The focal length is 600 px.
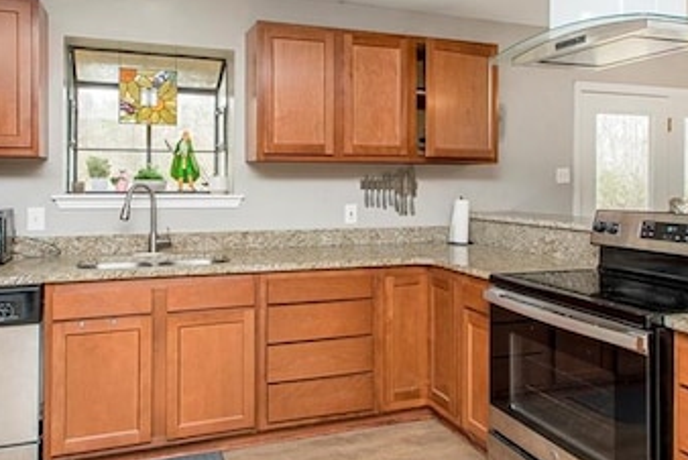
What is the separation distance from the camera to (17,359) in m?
2.46

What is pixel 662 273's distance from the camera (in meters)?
2.41

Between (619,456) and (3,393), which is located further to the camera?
(3,393)

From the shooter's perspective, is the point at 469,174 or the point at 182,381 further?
the point at 469,174

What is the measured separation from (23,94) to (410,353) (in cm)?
228

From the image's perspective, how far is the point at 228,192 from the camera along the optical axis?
3.45 meters

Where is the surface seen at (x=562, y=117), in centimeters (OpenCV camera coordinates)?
(158, -84, 444)

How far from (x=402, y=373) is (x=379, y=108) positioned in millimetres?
1440

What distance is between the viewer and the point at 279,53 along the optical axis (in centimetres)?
317

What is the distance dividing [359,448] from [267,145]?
1.57 meters

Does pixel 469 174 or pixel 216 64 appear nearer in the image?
pixel 216 64

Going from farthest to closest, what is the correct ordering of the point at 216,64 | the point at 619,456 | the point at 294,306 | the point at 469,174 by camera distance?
the point at 469,174, the point at 216,64, the point at 294,306, the point at 619,456

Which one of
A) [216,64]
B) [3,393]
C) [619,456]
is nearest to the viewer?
[619,456]

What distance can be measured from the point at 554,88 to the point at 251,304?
2853 mm

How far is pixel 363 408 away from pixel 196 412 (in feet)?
2.75

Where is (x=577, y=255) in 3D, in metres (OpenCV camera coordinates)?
(1.12, 0.11, 3.00)

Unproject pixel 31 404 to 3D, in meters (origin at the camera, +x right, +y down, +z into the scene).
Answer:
(-1.30, 0.72, 2.51)

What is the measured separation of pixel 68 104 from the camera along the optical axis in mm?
3163

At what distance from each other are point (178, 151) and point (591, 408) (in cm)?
242

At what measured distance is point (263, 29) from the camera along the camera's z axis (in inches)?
123

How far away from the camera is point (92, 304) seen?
2.56 meters

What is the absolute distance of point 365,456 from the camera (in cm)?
285

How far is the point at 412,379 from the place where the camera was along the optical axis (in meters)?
3.22
